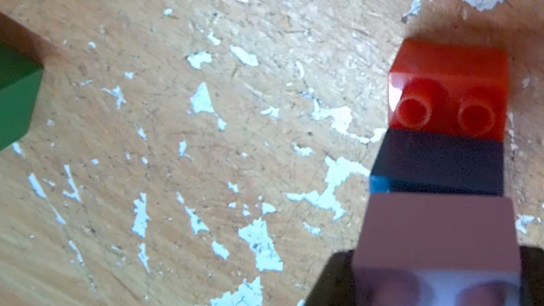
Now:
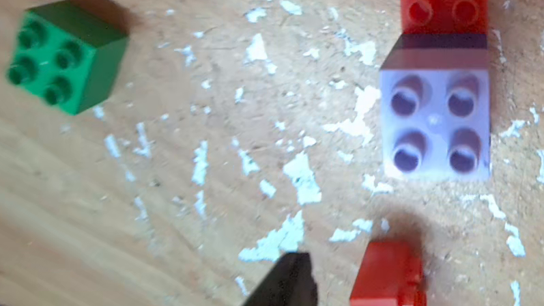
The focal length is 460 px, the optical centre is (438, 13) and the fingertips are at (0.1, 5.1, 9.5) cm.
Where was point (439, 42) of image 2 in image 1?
[440, 169]
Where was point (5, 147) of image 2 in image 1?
out of view
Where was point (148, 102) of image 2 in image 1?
[74, 144]
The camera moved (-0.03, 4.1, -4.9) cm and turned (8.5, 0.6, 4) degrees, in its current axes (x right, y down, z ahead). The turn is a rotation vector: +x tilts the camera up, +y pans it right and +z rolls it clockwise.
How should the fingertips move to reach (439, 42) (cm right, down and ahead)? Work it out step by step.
Same point in image 1: (440, 169)
Lens distortion: small
Without the rotation = (440, 169) rotated by (-8.5, -0.6, -4) degrees = (449, 249)
Disparity in y = 249 − 42 = 207 px
Pixels from centre = 249 − 13 = 236 px
Depth = (focal length × move down − pixels from centre × move ahead) / disparity = (460 × 4.1 − 236 × (-4.9)) / 207 = (1886 − (-1156.4)) / 207 = 3042.4 / 207 = 14.7 cm
Right of the camera = (x − centre x) × depth / focal length = (439 − 438) × 14.7 / 460 = 0.0 cm
Down from the camera = (y − centre y) × depth / focal length = (42 − 13) × 14.7 / 460 = 0.9 cm
Offset = (right, down, depth) − fingertips = (0.0, 0.9, 14.7) − (0.1, 5.1, 9.5) = (-0.1, -4.2, 5.2) cm
Between the fingers? no
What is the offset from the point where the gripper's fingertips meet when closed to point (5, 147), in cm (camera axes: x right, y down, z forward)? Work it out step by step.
Same point in image 1: out of view, so can't triangulate
Depth by eye ≈ 21.9 cm
Right of the camera ≈ -20.7 cm
Down from the camera ≈ 6.0 cm
Offset = (right, down, depth) − fingertips = (-20.7, 6.0, 21.9) − (0.1, 5.1, 9.5) = (-20.8, 0.9, 12.4) cm
Between the fingers? no
